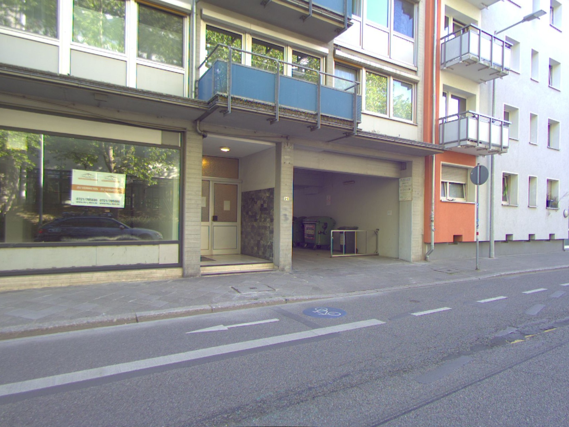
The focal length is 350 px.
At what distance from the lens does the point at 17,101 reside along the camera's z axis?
6536mm

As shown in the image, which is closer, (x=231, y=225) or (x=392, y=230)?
(x=231, y=225)

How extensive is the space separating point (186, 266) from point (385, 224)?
26.3ft

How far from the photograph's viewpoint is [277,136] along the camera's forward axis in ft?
31.0

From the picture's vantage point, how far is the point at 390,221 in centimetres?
1310

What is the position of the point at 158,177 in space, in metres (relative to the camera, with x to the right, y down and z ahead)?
(-3.57, -0.97, 9.84)

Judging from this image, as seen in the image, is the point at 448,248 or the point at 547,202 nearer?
the point at 448,248

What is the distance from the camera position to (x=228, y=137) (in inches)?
357

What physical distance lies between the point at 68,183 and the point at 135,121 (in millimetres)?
1886

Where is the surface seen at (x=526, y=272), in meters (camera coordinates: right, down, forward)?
(7.19, 1.69, 10.53)

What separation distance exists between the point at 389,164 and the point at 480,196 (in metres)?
4.55

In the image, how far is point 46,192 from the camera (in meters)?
18.3

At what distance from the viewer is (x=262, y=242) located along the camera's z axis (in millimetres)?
10118

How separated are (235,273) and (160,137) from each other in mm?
3525

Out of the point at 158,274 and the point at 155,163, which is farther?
the point at 155,163

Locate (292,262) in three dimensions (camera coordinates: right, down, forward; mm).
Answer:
(215, 1377, 10318)

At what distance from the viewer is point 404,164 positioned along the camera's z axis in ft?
40.6

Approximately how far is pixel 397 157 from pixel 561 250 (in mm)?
10802

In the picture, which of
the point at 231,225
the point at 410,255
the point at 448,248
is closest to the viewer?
the point at 231,225

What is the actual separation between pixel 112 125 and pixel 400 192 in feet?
30.8

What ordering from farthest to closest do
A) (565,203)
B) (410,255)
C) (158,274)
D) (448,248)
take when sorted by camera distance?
(565,203)
(448,248)
(410,255)
(158,274)

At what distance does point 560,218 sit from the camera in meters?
17.6

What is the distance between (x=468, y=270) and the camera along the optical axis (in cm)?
1054
